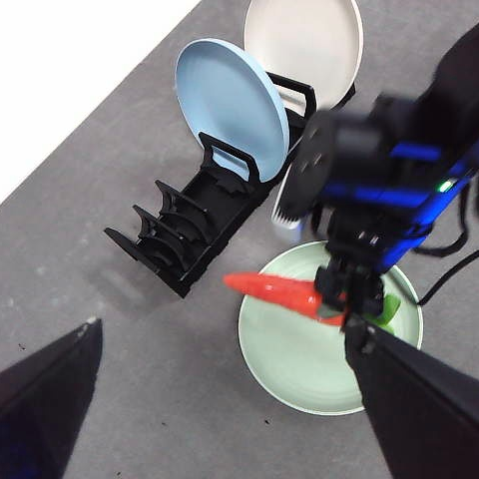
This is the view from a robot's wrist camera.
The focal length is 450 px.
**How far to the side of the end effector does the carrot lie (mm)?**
Right 54 mm.

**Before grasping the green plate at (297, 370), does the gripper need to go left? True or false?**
False.

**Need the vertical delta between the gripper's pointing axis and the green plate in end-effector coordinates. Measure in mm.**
Down 247 mm.

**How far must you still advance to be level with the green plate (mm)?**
Around 315 mm.

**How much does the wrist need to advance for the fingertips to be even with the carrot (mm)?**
Around 262 mm.

